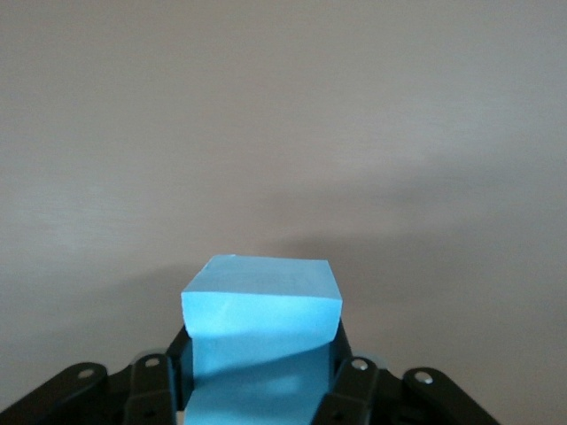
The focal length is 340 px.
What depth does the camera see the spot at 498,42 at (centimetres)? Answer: About 28.8cm.
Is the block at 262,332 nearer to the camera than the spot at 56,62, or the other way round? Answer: The block at 262,332 is nearer.
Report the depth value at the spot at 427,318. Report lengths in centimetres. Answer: Around 28.9cm.
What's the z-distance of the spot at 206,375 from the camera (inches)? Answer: It's roughly 5.4in from the lens.
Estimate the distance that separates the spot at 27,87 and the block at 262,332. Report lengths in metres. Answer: Just about 0.257m.
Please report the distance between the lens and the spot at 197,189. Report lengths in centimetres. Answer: Roughly 26.6cm from the viewpoint.
